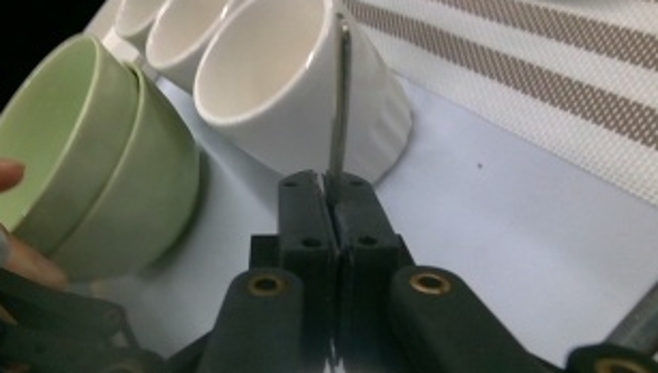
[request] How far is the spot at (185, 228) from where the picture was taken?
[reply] Looks like 24.9 centimetres.
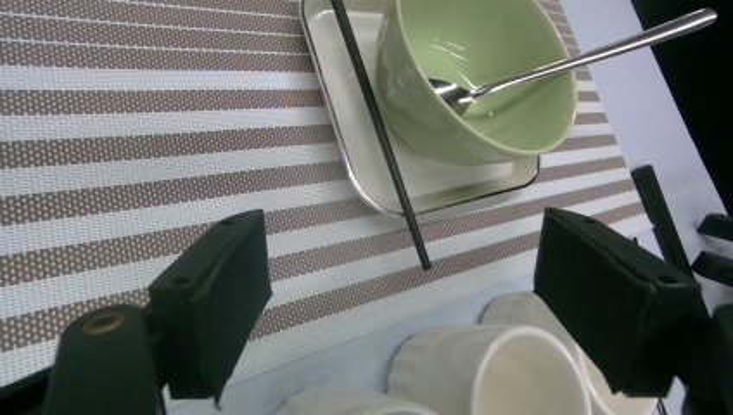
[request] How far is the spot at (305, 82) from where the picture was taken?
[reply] Looks like 21.6 centimetres.
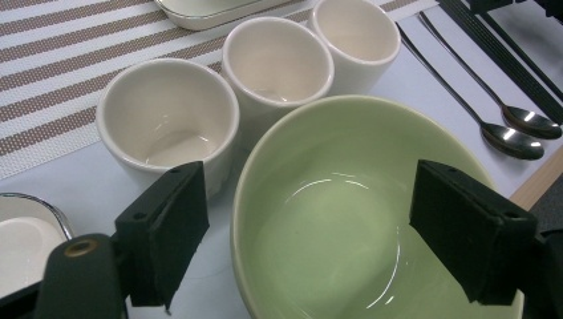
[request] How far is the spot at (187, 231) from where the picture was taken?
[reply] Looks like 8.3 centimetres.
